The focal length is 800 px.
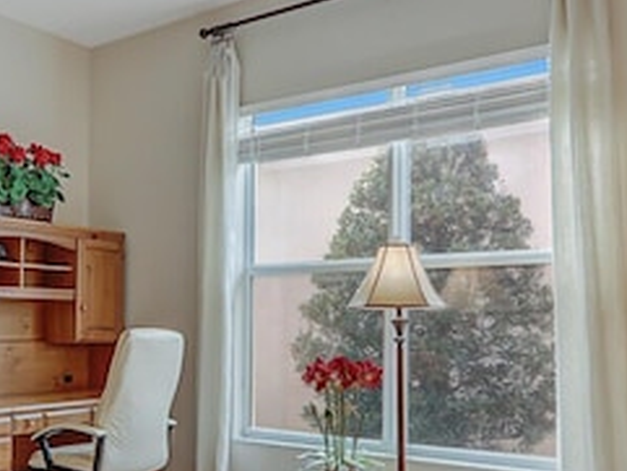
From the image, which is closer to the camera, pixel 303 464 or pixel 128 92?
pixel 303 464

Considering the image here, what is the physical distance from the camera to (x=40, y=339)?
478 centimetres

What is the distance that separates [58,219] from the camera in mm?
5019

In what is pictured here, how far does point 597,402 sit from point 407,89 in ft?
5.73

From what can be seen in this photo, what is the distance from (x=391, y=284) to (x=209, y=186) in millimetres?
1436

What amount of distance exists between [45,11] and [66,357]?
7.07ft

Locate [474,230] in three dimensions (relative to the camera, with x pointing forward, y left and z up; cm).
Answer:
(403, -74, 2)

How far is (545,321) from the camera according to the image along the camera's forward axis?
382 centimetres

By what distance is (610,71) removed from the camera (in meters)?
3.63

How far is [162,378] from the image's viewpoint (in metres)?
3.90

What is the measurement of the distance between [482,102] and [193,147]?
1.72 metres

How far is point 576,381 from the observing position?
3521mm

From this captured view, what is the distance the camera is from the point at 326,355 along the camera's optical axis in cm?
435

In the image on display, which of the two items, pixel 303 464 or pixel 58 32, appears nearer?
pixel 303 464

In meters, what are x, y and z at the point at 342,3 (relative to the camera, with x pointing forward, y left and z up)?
(4.40, -0.12, 1.22)

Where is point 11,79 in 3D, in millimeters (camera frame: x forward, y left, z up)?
(4729, 1864, 966)

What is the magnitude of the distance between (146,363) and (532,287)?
1.83 meters

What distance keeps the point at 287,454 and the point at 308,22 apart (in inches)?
93.4

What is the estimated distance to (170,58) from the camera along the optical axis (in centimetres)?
499

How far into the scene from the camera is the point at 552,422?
3756 millimetres
